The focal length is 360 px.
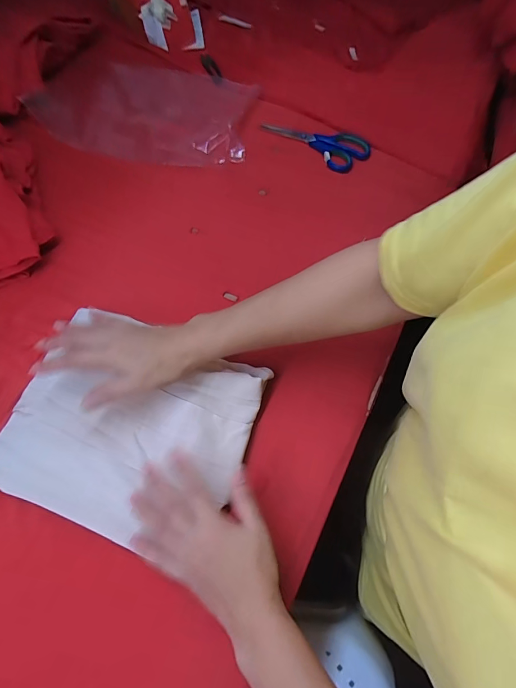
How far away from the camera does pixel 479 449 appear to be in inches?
7.42

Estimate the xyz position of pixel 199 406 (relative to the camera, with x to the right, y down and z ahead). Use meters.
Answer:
(-0.063, 0.067, 0.386)

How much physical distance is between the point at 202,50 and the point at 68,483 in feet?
2.612

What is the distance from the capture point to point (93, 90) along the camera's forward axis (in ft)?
2.077

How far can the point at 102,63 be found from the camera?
25.76 inches

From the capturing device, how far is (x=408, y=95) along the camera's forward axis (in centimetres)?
67.5

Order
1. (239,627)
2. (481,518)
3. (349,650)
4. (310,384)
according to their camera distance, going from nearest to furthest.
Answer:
(481,518) → (239,627) → (310,384) → (349,650)

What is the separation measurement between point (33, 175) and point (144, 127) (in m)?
0.196

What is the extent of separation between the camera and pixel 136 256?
0.508m

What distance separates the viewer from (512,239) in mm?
201

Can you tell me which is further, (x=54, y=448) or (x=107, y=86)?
(x=107, y=86)

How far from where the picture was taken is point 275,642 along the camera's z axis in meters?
0.269

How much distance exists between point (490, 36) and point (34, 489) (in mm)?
904

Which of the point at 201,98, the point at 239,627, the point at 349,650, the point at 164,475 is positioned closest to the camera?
the point at 239,627

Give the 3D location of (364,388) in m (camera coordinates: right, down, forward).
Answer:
(0.126, 0.052, 0.426)

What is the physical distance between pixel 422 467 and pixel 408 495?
0.033m

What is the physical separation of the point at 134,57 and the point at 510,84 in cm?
68.1

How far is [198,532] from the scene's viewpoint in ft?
1.023

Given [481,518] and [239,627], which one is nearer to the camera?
[481,518]

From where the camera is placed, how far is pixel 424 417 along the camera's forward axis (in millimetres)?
241

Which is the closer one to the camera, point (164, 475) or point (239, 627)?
point (239, 627)

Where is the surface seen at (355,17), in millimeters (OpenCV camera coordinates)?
(194, -649, 713)

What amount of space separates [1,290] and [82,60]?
464 millimetres
